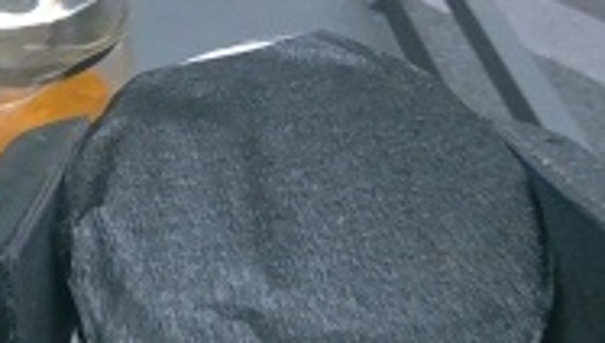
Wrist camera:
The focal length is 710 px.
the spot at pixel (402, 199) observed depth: 8.3 cm
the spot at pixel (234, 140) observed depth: 8.5 cm
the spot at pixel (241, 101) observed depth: 8.9 cm
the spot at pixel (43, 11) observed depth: 15.3 cm
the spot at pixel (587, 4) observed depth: 169.7 cm
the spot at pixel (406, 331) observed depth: 7.3 cm
